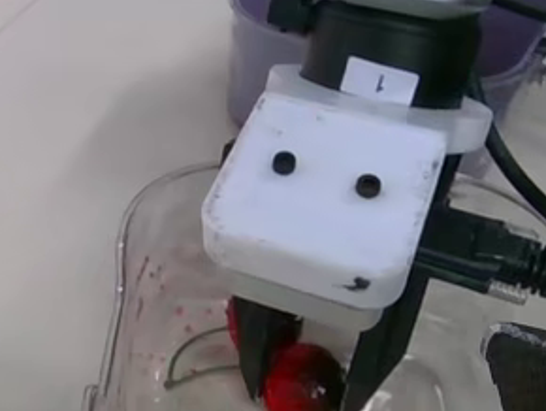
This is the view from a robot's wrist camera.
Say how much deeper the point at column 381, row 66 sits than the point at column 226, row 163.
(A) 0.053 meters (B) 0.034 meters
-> B
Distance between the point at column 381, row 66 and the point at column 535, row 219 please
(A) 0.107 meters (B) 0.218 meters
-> B
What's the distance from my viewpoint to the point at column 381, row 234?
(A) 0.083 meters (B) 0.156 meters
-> B
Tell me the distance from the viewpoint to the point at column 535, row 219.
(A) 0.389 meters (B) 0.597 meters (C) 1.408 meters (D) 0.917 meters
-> A
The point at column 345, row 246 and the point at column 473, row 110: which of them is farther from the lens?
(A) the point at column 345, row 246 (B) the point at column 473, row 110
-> B
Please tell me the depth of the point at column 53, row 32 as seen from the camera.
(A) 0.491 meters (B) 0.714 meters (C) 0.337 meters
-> A
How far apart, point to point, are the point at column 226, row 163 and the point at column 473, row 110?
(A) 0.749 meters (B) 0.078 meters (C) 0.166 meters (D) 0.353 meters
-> B
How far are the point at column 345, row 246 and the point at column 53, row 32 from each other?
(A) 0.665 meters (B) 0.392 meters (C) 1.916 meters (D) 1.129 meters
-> B
